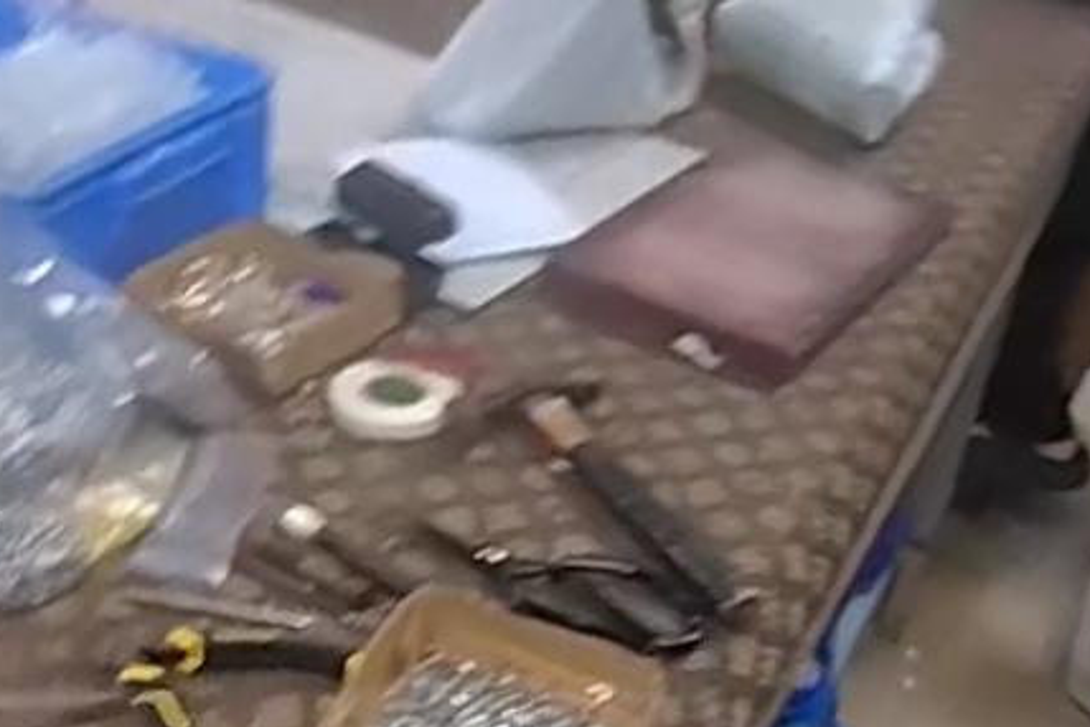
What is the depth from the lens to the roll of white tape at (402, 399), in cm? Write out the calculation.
Edge pixels: (329, 381), (460, 397)
Actual size across the view ~ 8.5 cm
Size in pixels = sqrt((460 - 329)**2 + (397 - 381)**2) = 132 px
Focal length ~ 1460 px
Depth = focal length * actual size / size in pixels = 1460 * 8.5 / 132 = 94.0 cm
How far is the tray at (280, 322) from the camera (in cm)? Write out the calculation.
Edge pixels: (124, 292), (403, 292)
Actual size across the view ~ 19.0 cm
Size in pixels = 403 - 124 = 279 px
Depth = focal length * actual size / size in pixels = 1460 * 19.0 / 279 = 99.4 cm
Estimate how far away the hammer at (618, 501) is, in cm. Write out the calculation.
Edge pixels: (525, 386), (754, 599)
Actual size across the view ~ 18.5 cm
Size in pixels = sqrt((754 - 525)**2 + (599 - 386)**2) = 313 px
Depth = focal length * actual size / size in pixels = 1460 * 18.5 / 313 = 86.3 cm
